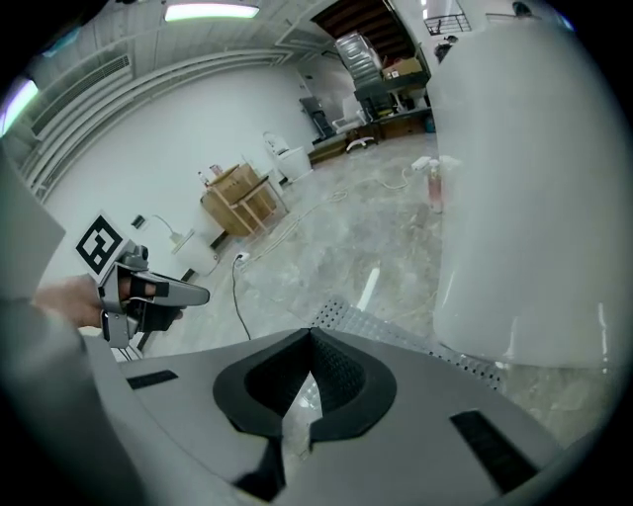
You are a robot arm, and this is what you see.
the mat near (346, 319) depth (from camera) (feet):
1.7
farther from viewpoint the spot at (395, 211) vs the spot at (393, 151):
spot at (393, 151)
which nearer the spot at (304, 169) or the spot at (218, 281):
spot at (218, 281)
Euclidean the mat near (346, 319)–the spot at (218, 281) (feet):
4.2
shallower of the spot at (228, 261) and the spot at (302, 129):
spot at (228, 261)
